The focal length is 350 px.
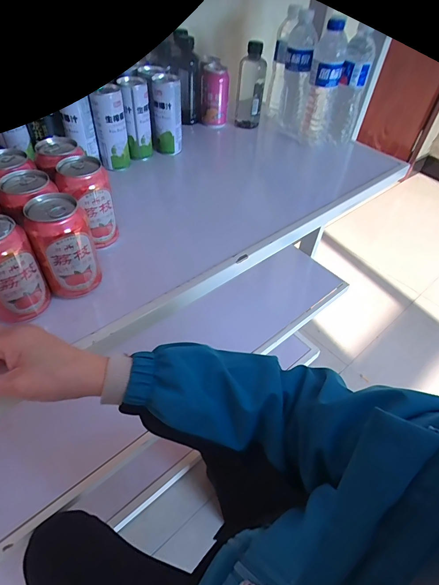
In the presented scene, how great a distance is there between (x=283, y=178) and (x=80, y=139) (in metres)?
0.52

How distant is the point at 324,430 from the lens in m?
0.30

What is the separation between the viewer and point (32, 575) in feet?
1.67

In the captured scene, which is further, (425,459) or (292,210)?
(292,210)

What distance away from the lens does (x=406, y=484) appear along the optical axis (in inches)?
5.94

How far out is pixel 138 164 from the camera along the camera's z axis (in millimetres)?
716

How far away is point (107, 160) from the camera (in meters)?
0.64

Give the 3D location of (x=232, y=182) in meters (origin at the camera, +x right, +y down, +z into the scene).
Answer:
(0.037, -0.302, 0.956)

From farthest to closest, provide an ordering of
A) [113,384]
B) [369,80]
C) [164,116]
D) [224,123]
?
[224,123], [369,80], [164,116], [113,384]

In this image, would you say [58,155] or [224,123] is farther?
[224,123]

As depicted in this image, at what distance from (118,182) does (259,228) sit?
1.510 ft

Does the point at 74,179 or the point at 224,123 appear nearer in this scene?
the point at 74,179

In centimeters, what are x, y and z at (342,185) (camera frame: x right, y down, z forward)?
(32.6, -28.3, 92.3)

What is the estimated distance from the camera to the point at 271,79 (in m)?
0.85

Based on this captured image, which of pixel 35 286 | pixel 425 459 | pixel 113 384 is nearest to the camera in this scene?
pixel 425 459

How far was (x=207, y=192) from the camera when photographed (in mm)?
957

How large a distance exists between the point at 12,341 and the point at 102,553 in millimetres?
399

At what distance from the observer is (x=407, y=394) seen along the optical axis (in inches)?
11.28

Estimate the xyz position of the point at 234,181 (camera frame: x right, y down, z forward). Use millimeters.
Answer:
(41, -306, 953)

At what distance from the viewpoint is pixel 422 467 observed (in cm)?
14.9

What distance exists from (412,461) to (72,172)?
17.51 inches

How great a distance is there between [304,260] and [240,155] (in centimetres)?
40.9

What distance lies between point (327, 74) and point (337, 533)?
2.575ft
